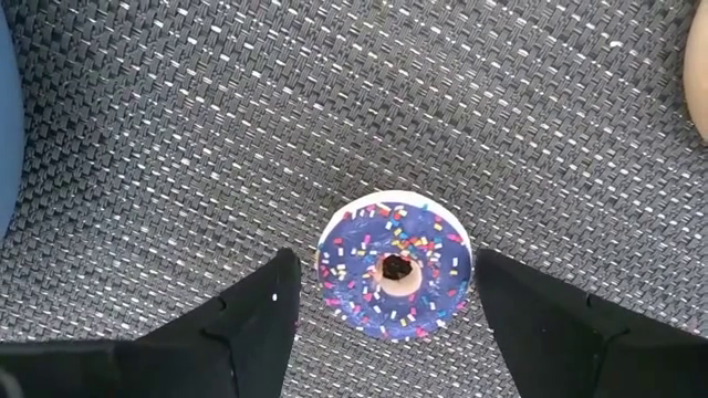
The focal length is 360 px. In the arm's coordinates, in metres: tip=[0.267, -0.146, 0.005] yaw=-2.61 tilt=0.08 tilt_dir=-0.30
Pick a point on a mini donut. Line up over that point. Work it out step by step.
Mini donut: pixel (395, 266)
Where the gripper would land: (391, 263)
Gap right in the image ≈ 0.001 m
Gap up in the image ≈ -0.004 m
Image right, in the arm's axes = (cos(yaw), sin(yaw)) = (cos(-2.61), sin(-2.61)) = (-0.862, -0.507)
Image up, in the arm's axes = (-sin(yaw), cos(yaw)) = (0.507, -0.862)
Move = gap right * image right + gap up * image up = 0.001 * (-0.862, -0.507) + (-0.004) * (0.507, -0.862) = (-0.003, 0.003) m
Goal = tip + move = (0.267, -0.146) + (-0.003, 0.003) = (0.264, -0.143) m
Length of the move = sqrt((-0.003)^2 + 0.003^2) = 0.004 m
Lined up to begin with (within 0.02 m)? 0.004 < 0.02, so yes
